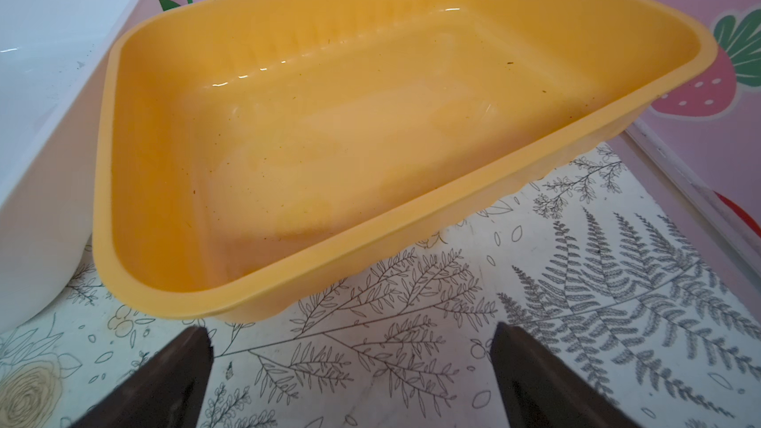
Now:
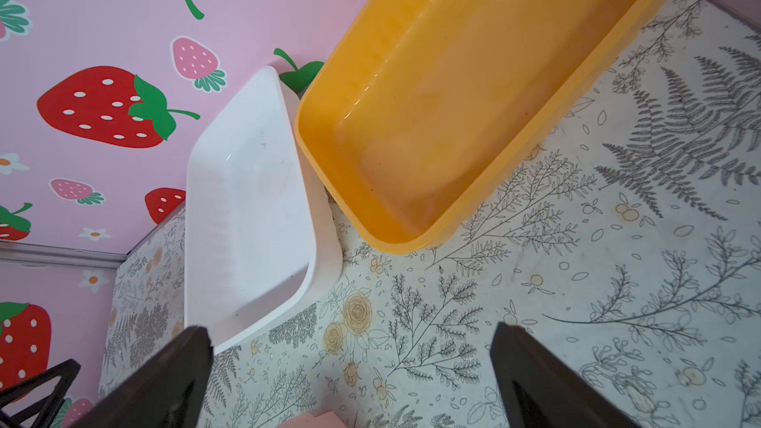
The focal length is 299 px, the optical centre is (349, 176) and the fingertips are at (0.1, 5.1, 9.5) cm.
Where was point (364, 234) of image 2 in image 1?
[104, 250]
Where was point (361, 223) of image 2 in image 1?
[112, 230]
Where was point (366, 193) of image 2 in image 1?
[177, 191]
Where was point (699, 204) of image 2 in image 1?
[611, 399]
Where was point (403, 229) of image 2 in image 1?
[196, 268]
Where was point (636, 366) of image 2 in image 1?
out of view
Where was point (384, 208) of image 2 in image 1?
[193, 225]
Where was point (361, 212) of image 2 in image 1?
[128, 213]
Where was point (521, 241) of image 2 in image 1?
[375, 367]
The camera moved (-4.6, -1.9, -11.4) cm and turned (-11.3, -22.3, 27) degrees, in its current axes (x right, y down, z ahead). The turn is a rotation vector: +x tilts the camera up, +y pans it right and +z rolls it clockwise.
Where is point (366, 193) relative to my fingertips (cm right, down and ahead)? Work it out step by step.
In image 1: (177, 191)
Lens distortion: small
Corrected for the turn = (177, 191) rotated by (11.3, 22.3, -27) degrees = (315, 177)
Disparity in x = 315 − 366 = -51 px
Pixels from centre = 315 − 349 = -34 px
Depth = (focal length × move right − pixels from centre × move ahead) / disparity = (299 × (-4.6) − (-34) × (-11.4)) / (-51) = (-1375.4 − 387.6) / (-51) = -1763 / (-51) = 34.6 cm
Right of the camera ≈ 2.0 cm
Down from the camera ≈ 1.8 cm
Offset = (right, down, depth) − fingertips = (2.0, 1.8, 34.6) − (0.1, 5.1, 9.5) = (1.9, -3.3, 25.1) cm
Is that point where the fingertips would close? no
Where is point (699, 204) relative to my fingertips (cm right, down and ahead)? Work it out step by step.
In image 1: (611, 399)
Lens distortion: small
Corrected for the turn = (611, 399) rotated by (11.3, 22.3, -27) degrees = (1018, 189)
Disparity in x = 1018 − 699 = 319 px
Pixels from centre = 1018 − 349 = 669 px
Depth = (focal length × move right − pixels from centre × move ahead) / disparity = (299 × (-4.6) − 669 × (-11.4)) / 319 = (-1375.4 − (-7626.6)) / 319 = 6251.2 / 319 = 19.6 cm
Right of the camera ≈ 23.1 cm
Down from the camera ≈ 1.7 cm
Offset = (right, down, depth) − fingertips = (23.1, 1.7, 19.6) − (0.1, 5.1, 9.5) = (23.0, -3.4, 10.1) cm
Is that point where the fingertips would close? no
